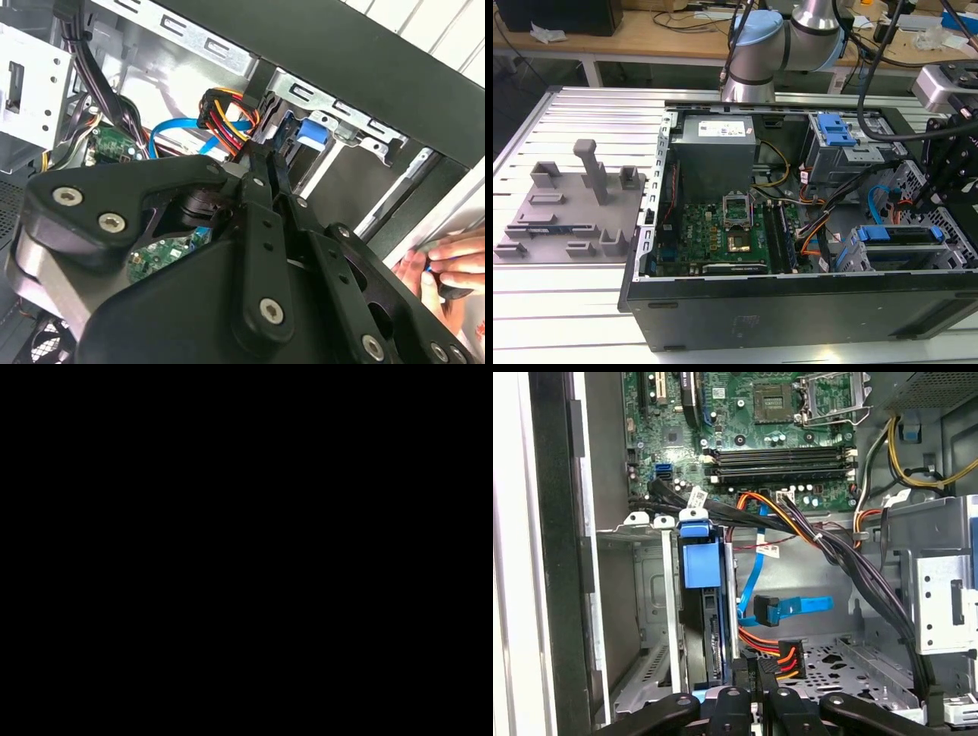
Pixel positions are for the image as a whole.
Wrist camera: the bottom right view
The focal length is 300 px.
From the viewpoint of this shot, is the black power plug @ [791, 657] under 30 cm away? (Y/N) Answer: Y.
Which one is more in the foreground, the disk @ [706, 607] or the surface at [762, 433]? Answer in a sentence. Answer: It looks like the disk @ [706, 607] is nearer.
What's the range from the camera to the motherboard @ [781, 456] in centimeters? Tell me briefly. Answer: Somewhere near 31.4 cm.
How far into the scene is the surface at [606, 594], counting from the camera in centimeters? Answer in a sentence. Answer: That's 23.5 cm.
